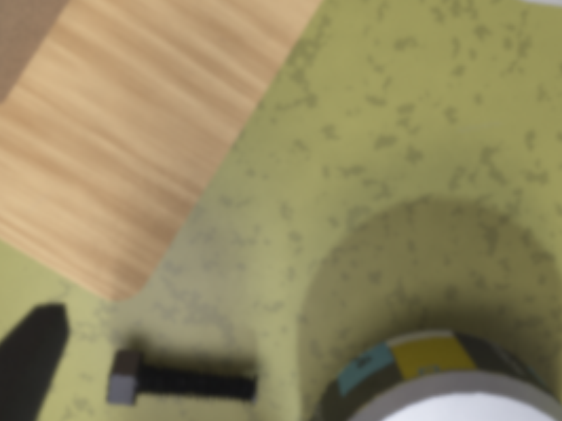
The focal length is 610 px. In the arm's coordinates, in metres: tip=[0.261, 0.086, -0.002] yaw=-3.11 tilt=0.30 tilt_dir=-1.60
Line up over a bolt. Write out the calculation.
Bolt: pixel (172, 381)
Where the gripper would land: (297, 205)
Error right in the picture ≈ -0.040 m
Error up in the picture ≈ -0.051 m
Picture right, in the arm's axes = (cos(yaw), sin(yaw)) = (cos(-3.11), sin(-3.11)) = (-1.000, -0.032)
Picture up, in the arm's axes = (-sin(yaw), cos(yaw)) = (0.032, -1.000)
Move = error right * picture right + error up * picture up = -0.040 * (-1.000, -0.032) + (-0.051) * (0.032, -1.000) = (0.038, 0.052) m
Target = tip + move = (0.261, 0.086) + (0.038, 0.052) = (0.299, 0.138) m
Length of the move = sqrt(0.038^2 + 0.052^2) = 0.064 m
Lined up before the move (within 0.02 m)? 0.064 >= 0.02, so no
